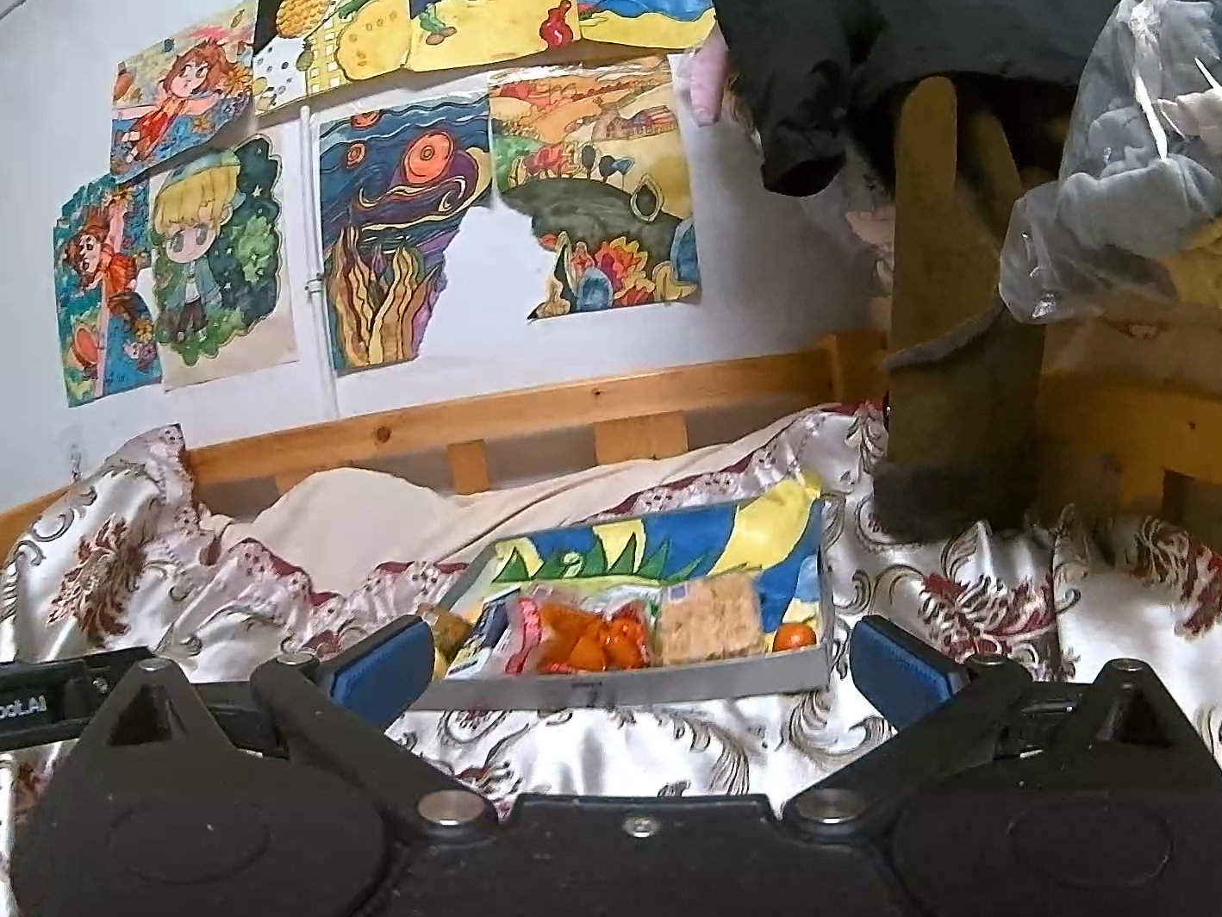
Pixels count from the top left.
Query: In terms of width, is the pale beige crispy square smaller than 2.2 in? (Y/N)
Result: N.
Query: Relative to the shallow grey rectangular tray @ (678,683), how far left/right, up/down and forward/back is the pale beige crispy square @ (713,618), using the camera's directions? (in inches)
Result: Right 1.1 in / up 1.4 in / forward 1.6 in.
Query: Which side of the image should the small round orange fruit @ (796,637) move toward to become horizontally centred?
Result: Left.
